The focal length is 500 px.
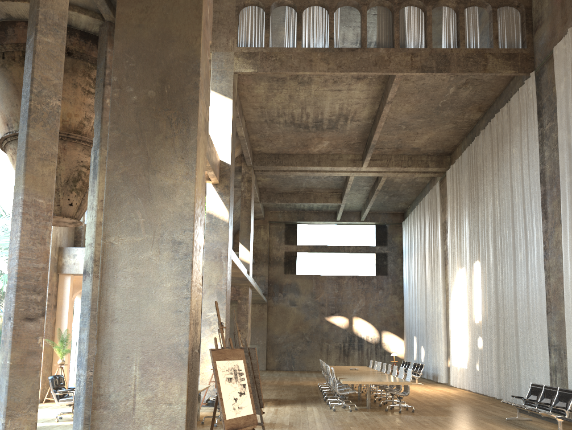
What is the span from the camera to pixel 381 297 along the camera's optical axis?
29.0 meters

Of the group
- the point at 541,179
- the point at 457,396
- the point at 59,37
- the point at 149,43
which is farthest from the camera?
the point at 457,396

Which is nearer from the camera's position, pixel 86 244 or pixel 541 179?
pixel 86 244

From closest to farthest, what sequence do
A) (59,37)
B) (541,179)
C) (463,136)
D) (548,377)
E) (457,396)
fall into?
1. (59,37)
2. (548,377)
3. (541,179)
4. (457,396)
5. (463,136)

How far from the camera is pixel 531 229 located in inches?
509

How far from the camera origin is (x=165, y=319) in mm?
5659

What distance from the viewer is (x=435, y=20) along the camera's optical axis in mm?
19787

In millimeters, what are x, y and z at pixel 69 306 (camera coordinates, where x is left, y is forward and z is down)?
(5764, 13083, 2422)

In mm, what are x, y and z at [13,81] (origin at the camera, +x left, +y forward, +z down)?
(4244, 8158, -2050)

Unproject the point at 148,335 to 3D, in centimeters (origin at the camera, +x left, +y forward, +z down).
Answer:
(159, 562, 137)

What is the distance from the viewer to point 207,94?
688cm

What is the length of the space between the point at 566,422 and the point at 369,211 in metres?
19.8

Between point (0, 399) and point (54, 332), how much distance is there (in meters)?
8.76

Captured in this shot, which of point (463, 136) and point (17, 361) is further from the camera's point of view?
point (463, 136)

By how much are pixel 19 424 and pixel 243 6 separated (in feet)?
41.7

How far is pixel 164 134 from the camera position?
20.4ft

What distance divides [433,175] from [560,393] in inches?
526

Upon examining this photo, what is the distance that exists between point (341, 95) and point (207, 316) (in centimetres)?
829

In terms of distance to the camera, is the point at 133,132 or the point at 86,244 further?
the point at 86,244

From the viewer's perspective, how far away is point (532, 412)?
1007cm

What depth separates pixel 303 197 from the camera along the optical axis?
2636 centimetres

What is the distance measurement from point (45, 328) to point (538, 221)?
12.8m

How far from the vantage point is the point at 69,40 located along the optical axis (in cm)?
813
